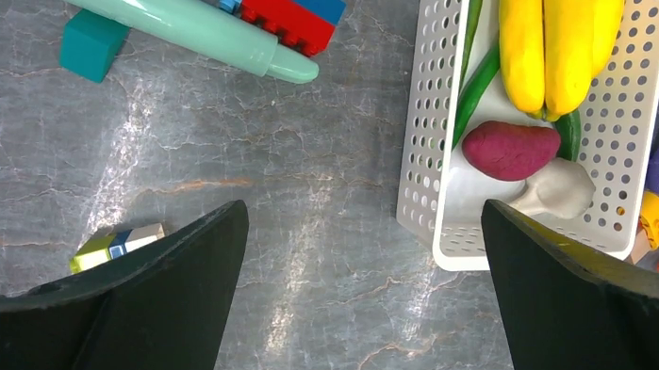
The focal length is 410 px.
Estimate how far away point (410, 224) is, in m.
0.33
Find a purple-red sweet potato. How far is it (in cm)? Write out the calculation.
Pixel: (508, 151)
Endpoints: (506, 181), (513, 126)
Size in the image = √((513 - 506)² + (181 - 126)²) = 55 px
Actual size ≈ 4.7 cm
Depth = focal length × actual size / size in the image = 410 × 4.7 / 55 = 35.0 cm
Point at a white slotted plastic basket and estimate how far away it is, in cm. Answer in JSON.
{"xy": [431, 212], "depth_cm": 29.5}
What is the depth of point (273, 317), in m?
0.33
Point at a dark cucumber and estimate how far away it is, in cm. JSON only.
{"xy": [567, 125], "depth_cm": 39.6}
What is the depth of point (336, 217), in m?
0.34
